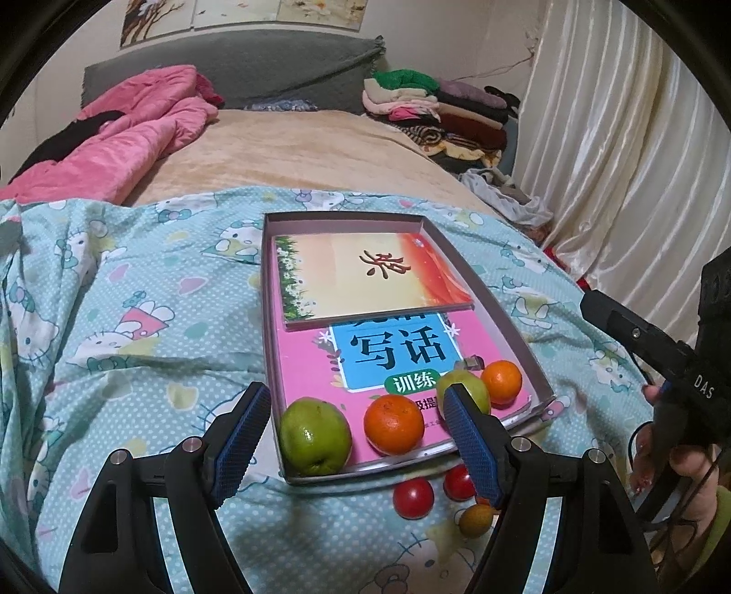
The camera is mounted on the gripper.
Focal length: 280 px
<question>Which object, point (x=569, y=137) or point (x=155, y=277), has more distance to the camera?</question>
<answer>Point (x=569, y=137).</answer>
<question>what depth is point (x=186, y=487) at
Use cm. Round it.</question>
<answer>5 centimeters.</answer>
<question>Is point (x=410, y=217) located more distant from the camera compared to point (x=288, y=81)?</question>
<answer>No.</answer>
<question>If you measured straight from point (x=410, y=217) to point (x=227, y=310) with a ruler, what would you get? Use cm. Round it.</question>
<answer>28 centimeters.</answer>
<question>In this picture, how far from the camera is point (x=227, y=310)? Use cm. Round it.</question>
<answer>23 centimeters.</answer>
